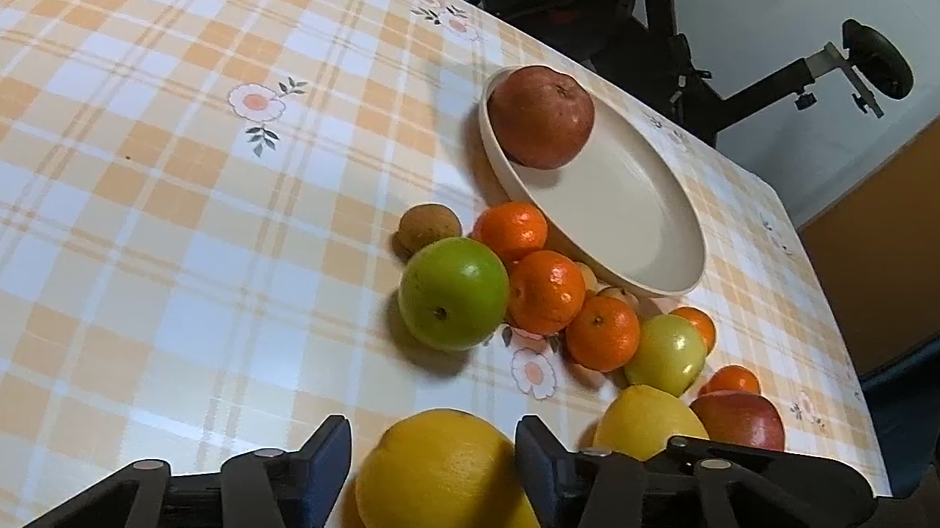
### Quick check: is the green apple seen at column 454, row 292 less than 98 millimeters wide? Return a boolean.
True

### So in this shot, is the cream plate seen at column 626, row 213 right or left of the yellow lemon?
right

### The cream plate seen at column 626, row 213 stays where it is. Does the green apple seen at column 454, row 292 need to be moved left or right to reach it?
right

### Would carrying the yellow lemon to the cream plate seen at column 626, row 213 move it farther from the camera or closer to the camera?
farther

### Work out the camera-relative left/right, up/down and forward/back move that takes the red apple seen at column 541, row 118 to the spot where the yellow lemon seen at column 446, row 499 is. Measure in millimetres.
60 to the left, then 161 down, then 155 back

